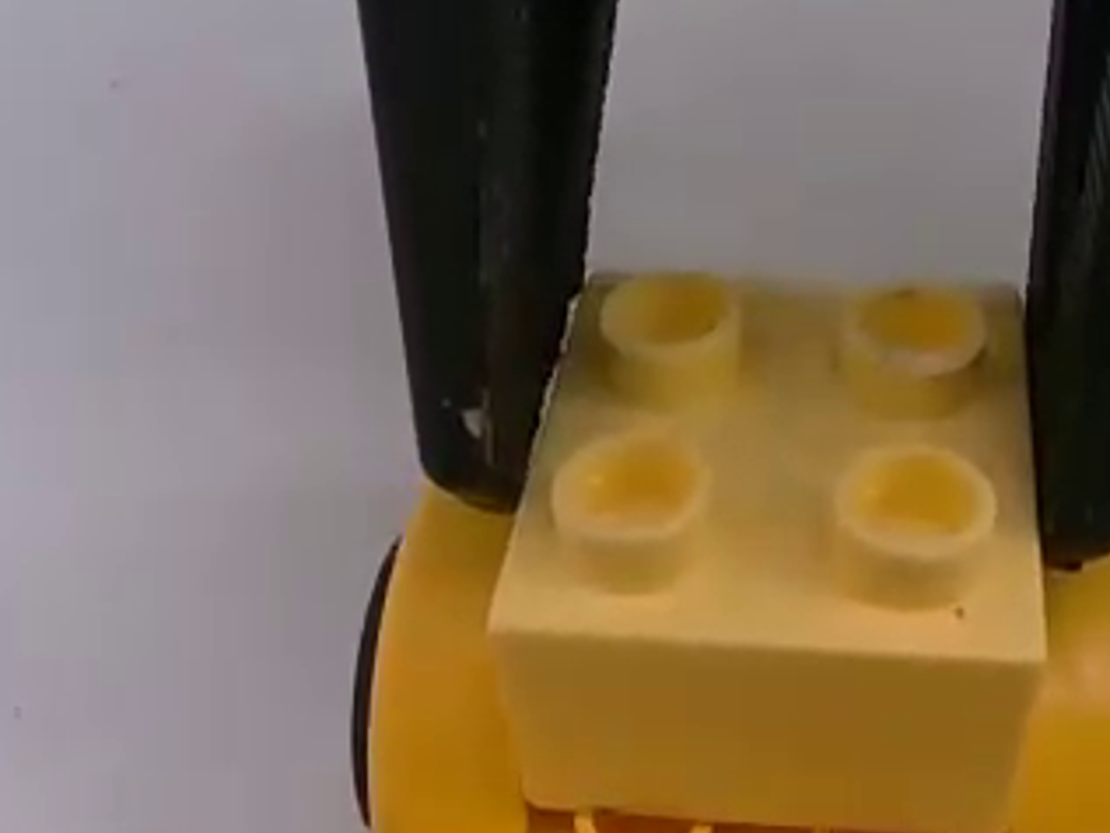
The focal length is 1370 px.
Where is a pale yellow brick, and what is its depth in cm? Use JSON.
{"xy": [779, 729], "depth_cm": 8.6}
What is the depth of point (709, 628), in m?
0.082
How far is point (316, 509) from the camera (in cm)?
14.2
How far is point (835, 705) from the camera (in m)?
0.084
